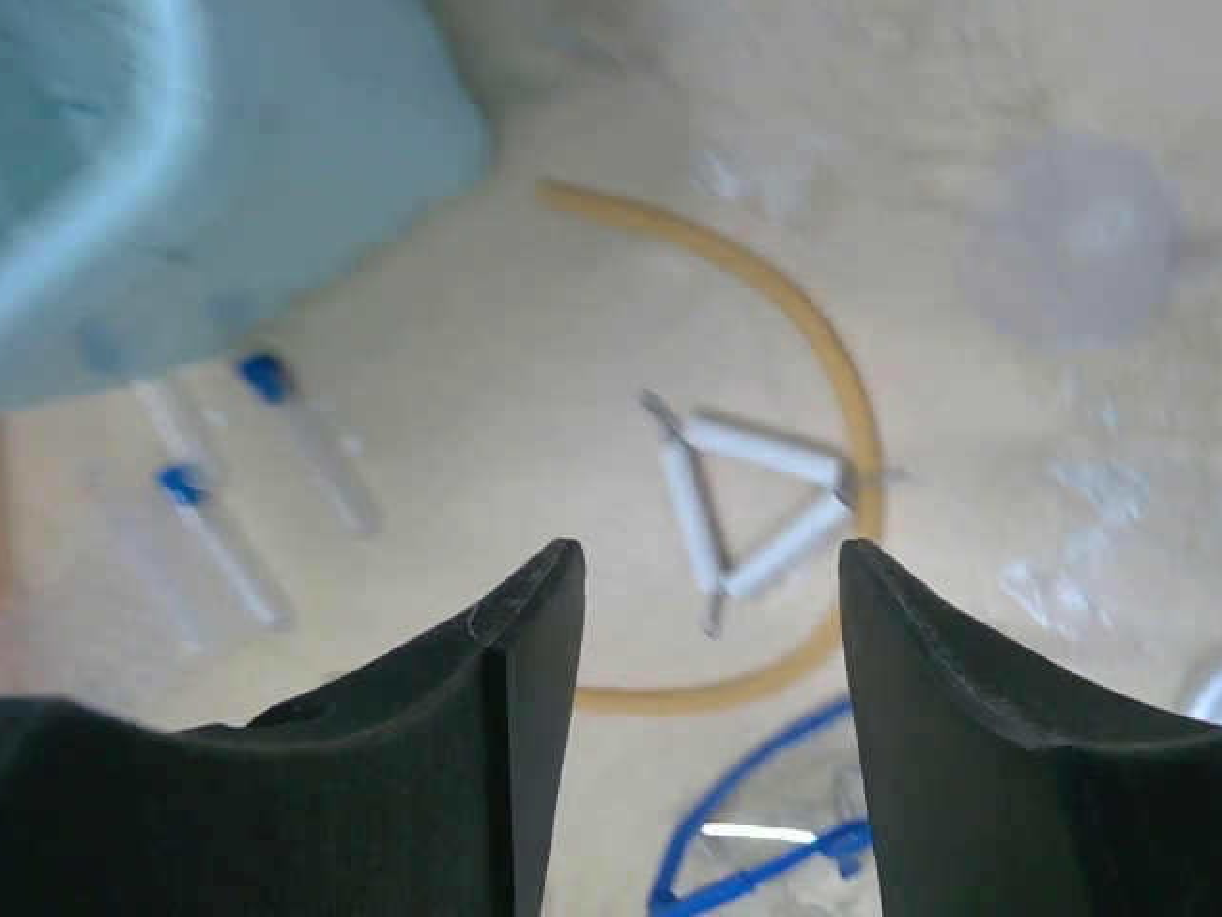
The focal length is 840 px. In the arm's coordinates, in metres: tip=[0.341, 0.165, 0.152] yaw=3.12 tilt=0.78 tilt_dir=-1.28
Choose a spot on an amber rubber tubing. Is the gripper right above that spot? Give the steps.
Amber rubber tubing: at (793, 313)
Going straight down, the gripper lands at: (835, 448)
Error right in the picture ≈ -0.015 m
Error up in the picture ≈ 0.045 m
Picture right, in the arm's axes = (cos(yaw), sin(yaw)) = (cos(3.12), sin(3.12)) = (-1.000, 0.022)
Picture up, in the arm's axes = (-sin(yaw), cos(yaw)) = (-0.022, -1.000)
Move = error right · picture right + error up · picture up = -0.015 · (-1.000, 0.022) + 0.045 · (-0.022, -1.000) = (0.014, -0.045) m
Goal = tip + move = (0.341, 0.165) + (0.014, -0.045) = (0.355, 0.120) m
Distance to move = √(0.014² + (-0.045)²) = 0.047 m
Lined up (within 0.02 m)? 0.047 ≥ 0.02, so no
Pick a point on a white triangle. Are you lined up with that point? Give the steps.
White triangle: at (751, 499)
Going straight down, the gripper lands at: (835, 448)
Error right in the picture ≈ -0.031 m
Error up in the picture ≈ -0.020 m
Picture right, in the arm's axes = (cos(yaw), sin(yaw)) = (cos(3.12), sin(3.12)) = (-1.000, 0.022)
Picture up, in the arm's axes = (-sin(yaw), cos(yaw)) = (-0.022, -1.000)
Move = error right · picture right + error up · picture up = -0.031 · (-1.000, 0.022) + (-0.020) · (-0.022, -1.000) = (0.031, 0.019) m
Goal = tip + move = (0.341, 0.165) + (0.031, 0.019) = (0.372, 0.184) m
Distance to move = √(0.031² + 0.019²) = 0.036 m
Lined up (within 0.02 m)? 0.036 ≥ 0.02, so no
